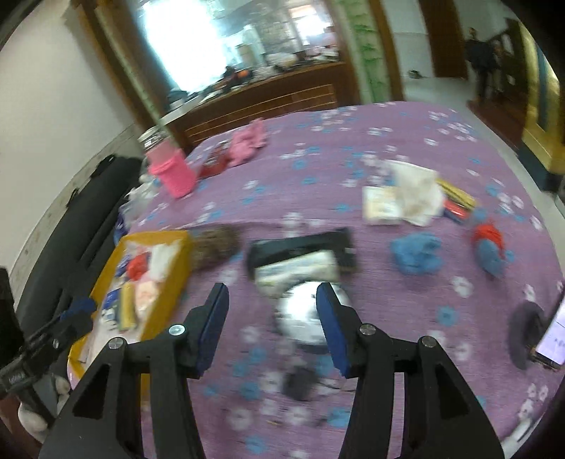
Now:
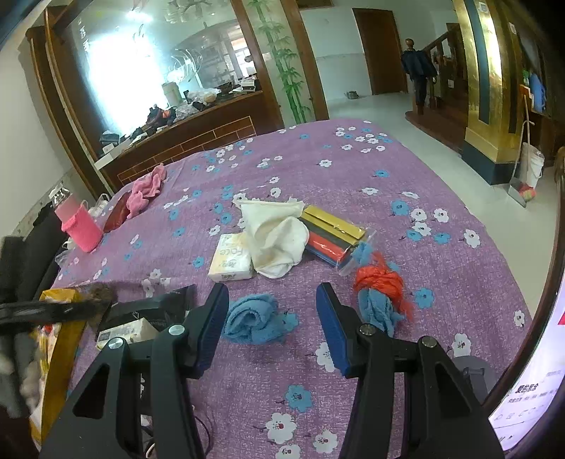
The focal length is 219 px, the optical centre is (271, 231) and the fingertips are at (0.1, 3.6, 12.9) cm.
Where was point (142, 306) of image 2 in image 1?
[309, 241]
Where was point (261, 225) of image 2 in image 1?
[418, 182]
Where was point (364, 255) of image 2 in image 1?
[482, 217]
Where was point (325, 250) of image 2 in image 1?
[453, 210]
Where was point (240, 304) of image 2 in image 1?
[418, 237]
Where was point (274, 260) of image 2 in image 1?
[420, 211]
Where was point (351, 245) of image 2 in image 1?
[469, 209]
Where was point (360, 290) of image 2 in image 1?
[480, 240]
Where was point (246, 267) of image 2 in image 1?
[399, 214]
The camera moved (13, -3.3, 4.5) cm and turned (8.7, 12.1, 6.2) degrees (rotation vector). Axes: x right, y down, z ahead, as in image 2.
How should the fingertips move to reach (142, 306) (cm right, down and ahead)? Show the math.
Match in image 1: (309, 241)
Lens distortion: too large to triangulate
Depth ≈ 19.2 cm
Right of the camera ≈ -13.6 cm
Down from the camera ≈ 7.9 cm
Offset = (right, down, depth) − fingertips = (-13.6, 7.9, 19.2) − (0.1, 3.6, 12.9) = (-13.7, 4.3, 6.3) cm
Between the fingers? no
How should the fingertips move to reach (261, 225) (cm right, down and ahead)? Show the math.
Match in image 1: (418, 182)
Lens distortion: too large to triangulate
Depth ≈ 20.4 cm
Right of the camera = (x − centre x) × depth / focal length = (261 − 271) × 20.4 / 219 = -0.9 cm
Down from the camera = (y − centre y) × depth / focal length = (225 − 231) × 20.4 / 219 = -0.6 cm
Offset = (right, down, depth) − fingertips = (-0.9, -0.6, 20.4) − (0.1, 3.6, 12.9) = (-1.0, -4.2, 7.5) cm
Between the fingers? no
